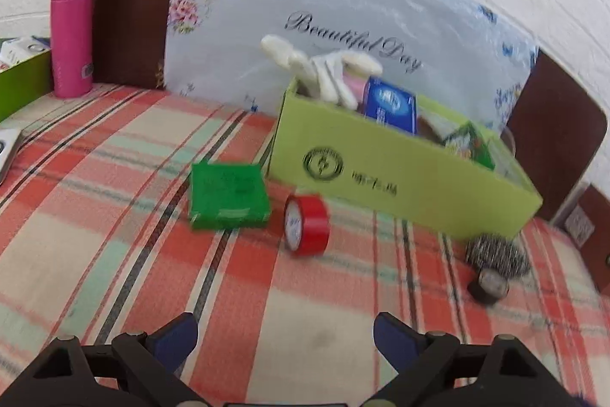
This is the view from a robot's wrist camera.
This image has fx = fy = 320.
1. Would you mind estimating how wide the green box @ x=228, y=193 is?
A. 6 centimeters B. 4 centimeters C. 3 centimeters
A
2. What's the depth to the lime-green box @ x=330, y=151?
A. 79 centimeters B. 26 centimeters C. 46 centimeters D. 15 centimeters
B
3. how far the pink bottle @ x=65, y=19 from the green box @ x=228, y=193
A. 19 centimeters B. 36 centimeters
B
